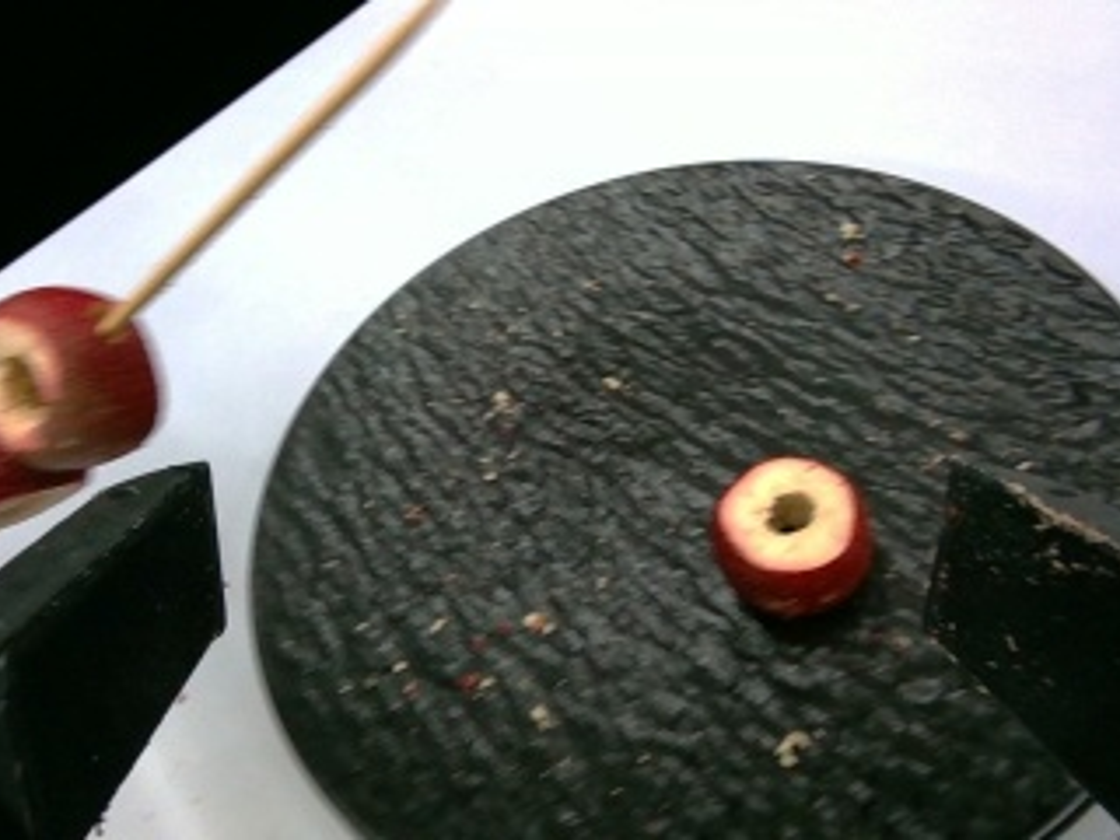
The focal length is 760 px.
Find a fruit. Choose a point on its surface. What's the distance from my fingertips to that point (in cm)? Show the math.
Where the fingertips would meet: at (562, 464), depth ≈ 11.2 cm
Fruit: at (789, 526), depth ≈ 15.3 cm
Ahead = object depth - fingertip depth = 15.3 - 11.2 = 4.1 cm
Right of the fingertips ≈ 4.9 cm
Down from the fingertips ≈ 1.5 cm
Straight-line distance = sqrt(ahead^2 + right^2 + down^2) = sqrt(4.1^2 + 4.9^2 + 1.5^2) = 6.6 cm
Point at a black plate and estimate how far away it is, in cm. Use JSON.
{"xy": [719, 316], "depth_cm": 21.1}
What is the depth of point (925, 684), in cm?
13.6
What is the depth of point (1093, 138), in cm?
22.0
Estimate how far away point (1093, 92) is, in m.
0.232
